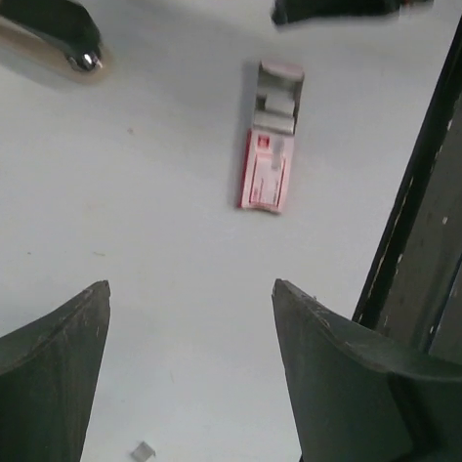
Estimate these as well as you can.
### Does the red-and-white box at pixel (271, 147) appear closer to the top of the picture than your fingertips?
Yes.

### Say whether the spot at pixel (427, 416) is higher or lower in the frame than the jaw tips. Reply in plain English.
In the frame, the spot at pixel (427, 416) appears lower than the jaw tips.

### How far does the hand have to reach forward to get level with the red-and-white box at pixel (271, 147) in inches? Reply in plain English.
7.1 inches from the fingertips.

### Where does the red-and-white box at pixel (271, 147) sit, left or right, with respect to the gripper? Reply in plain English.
right

